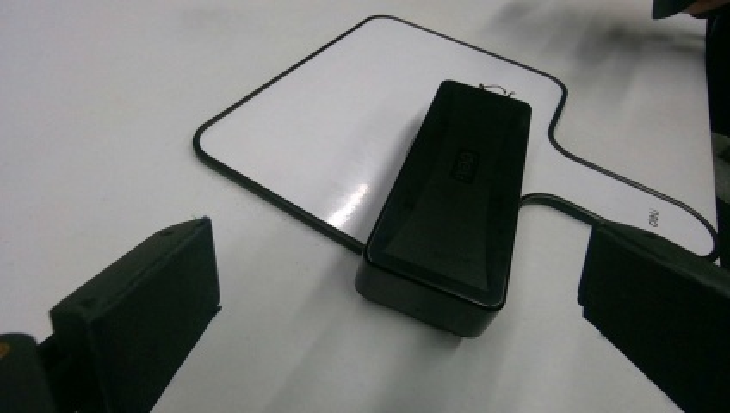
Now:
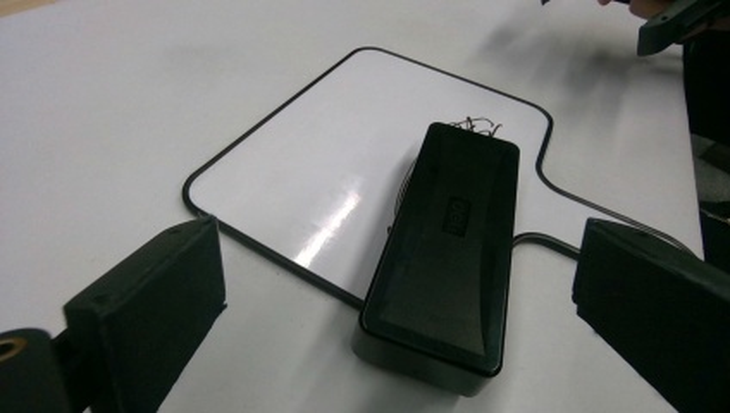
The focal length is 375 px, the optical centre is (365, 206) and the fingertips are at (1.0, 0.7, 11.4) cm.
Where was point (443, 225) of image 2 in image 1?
[451, 173]
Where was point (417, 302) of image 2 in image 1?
[422, 239]
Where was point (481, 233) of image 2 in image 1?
[489, 181]
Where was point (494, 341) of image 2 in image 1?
[498, 278]
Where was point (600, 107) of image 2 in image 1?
[611, 78]
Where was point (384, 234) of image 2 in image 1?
[391, 182]
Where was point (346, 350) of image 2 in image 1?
[350, 291]
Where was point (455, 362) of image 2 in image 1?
[458, 295]
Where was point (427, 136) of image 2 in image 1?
[438, 94]
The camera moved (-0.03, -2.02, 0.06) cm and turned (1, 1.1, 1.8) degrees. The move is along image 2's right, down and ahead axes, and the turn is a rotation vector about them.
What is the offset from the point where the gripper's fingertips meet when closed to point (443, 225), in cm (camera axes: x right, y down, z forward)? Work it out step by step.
Match in image 1: (451, 173)
Lens distortion: small
With the camera's turn undone = (451, 173) rotated by (-1, -1.1, -1.8) degrees = (442, 177)
Disparity in y = 177 - 225 = -48 px
Pixels from centre = 177 - 206 = -29 px
Depth = (focal length * move down - pixels from centre * move ahead) / disparity = (375 * (-2.02) - (-29) * 0.06) / (-48) = (-757.5 - (-1.74)) / (-48) = -755.76 / (-48) = 15.7 cm
Right of the camera = (x - centre x) * depth / focal length = (443 - 365) * 15.7 / 375 = 3.3 cm
Down from the camera = (y - centre y) * depth / focal length = (225 - 206) * 15.7 / 375 = 0.8 cm
Offset = (right, down, depth) - fingertips = (3.3, 0.8, 15.7) - (1.0, 0.7, 11.4) = (2.3, 0.1, 4.3) cm
Is that point where the fingertips would close? no
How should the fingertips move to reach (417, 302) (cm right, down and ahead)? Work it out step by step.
Match in image 1: (422, 239)
Lens distortion: small
With the camera's turn undone = (422, 239) rotated by (-1, -1.1, -1.8) degrees = (416, 244)
Disparity in y = 244 - 302 = -58 px
Pixels from centre = 244 - 206 = 38 px
Depth = (focal length * move down - pixels from centre * move ahead) / disparity = (375 * (-2.02) - 38 * 0.06) / (-58) = (-757.5 - 2.28) / (-58) = -759.78 / (-58) = 13.1 cm
Right of the camera = (x - centre x) * depth / focal length = (417 - 365) * 13.1 / 375 = 1.8 cm
Down from the camera = (y - centre y) * depth / focal length = (302 - 206) * 13.1 / 375 = 3.4 cm
Offset = (right, down, depth) - fingertips = (1.8, 3.4, 13.1) - (1.0, 0.7, 11.4) = (0.8, 2.7, 1.7) cm
Is that point where the fingertips would close? no
